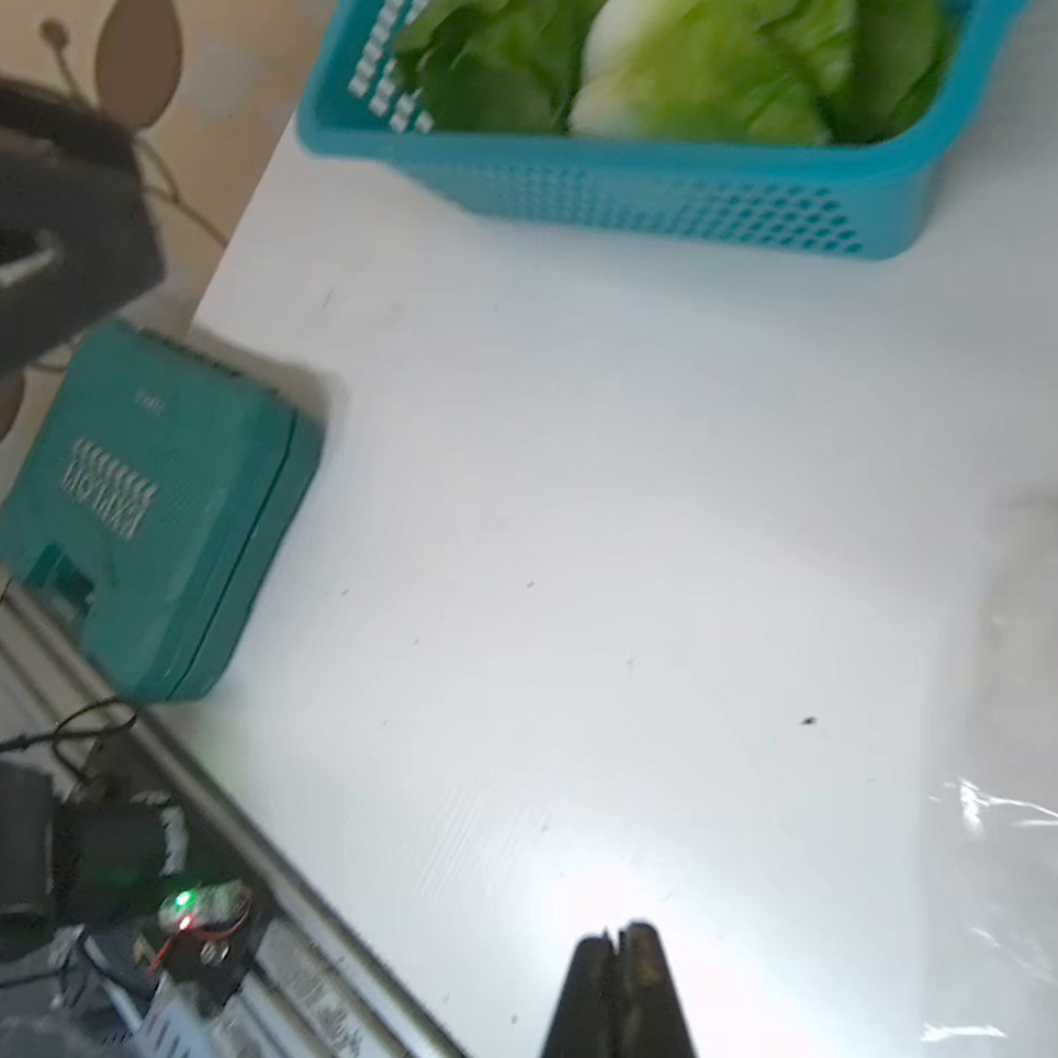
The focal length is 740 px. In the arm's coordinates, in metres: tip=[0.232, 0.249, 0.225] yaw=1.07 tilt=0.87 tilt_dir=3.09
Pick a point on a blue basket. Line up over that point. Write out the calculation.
Blue basket: pixel (839, 198)
Spot straight below the gripper: (866, 863)
Offset right in the image ≈ 0.020 m (measured in the arm's xy plane; from this camera angle, the point appears left of the landing spot)
Offset up in the image ≈ 0.231 m
Image right, in the arm's axes = (cos(yaw), sin(yaw)) = (cos(1.07), sin(1.07)) = (0.480, 0.877)
Image up, in the arm's axes = (-sin(yaw), cos(yaw)) = (-0.877, 0.480)
Move = offset right × image right + offset up × image up = 0.020 × (0.480, 0.877) + 0.231 × (-0.877, 0.480) = (-0.193, 0.128) m
Target = tip + move = (0.232, 0.249) + (-0.193, 0.128) = (0.039, 0.377) m
Distance to move = √((-0.193)² + 0.128²) = 0.232 m
Lined up to begin with (within 0.02 m)? 0.232 ≥ 0.02, so no
